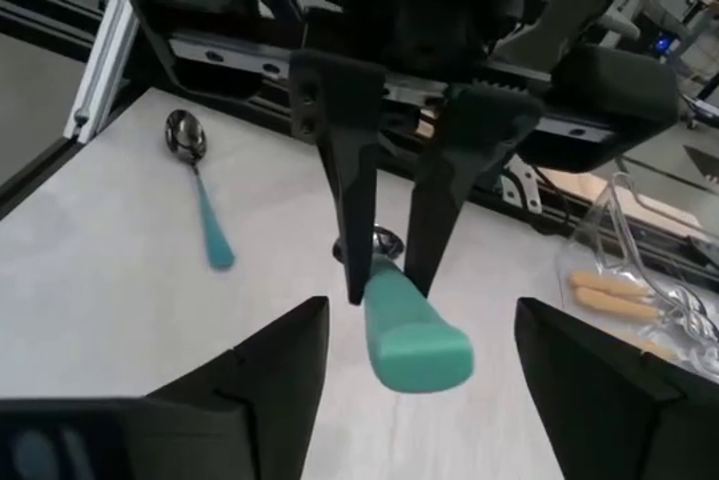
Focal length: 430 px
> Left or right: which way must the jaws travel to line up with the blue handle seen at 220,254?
I'm going with left.
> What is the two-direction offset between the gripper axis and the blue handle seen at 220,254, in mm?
The gripper should go 135 millimeters to the left and 70 millimeters down.
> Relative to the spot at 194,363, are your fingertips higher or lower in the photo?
The fingertips are higher in the photo.
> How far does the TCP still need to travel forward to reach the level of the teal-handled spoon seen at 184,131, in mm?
About 309 millimeters, forward only.
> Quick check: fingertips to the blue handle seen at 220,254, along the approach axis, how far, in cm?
Something like 21.4 centimeters.
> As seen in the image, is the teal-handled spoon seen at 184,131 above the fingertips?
Yes.
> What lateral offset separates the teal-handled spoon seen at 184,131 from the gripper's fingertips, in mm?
Around 190 millimeters to the left.
